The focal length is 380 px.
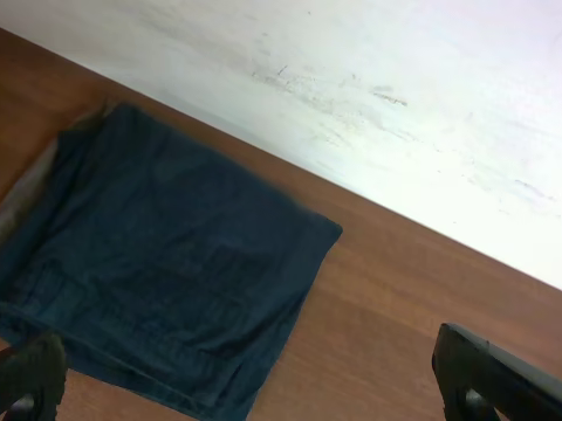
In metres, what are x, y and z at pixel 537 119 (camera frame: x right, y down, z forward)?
(0.235, -0.083, 0.364)

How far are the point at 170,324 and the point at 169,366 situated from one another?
3.8 centimetres

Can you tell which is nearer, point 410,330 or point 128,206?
point 128,206

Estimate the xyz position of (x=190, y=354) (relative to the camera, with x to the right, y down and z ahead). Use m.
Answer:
(-0.086, 0.136, 0.351)

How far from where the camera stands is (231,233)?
404 mm

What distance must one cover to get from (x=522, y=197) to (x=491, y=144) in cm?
9.3

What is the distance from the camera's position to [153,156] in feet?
1.325

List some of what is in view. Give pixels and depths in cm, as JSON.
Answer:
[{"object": "folded navy garment", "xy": [171, 281], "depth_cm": 37.2}]

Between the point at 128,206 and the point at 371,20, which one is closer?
the point at 371,20

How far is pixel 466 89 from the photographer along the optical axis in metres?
0.360

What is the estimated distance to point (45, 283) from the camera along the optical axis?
32.8 cm

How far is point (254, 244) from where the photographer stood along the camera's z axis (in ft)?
1.334

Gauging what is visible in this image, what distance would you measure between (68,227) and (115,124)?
0.437ft

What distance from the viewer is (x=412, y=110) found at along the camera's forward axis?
15.63 inches

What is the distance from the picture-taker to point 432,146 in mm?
430

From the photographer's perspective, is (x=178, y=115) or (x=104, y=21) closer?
(x=104, y=21)

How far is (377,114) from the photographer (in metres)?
0.415

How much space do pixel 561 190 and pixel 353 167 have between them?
0.223 meters
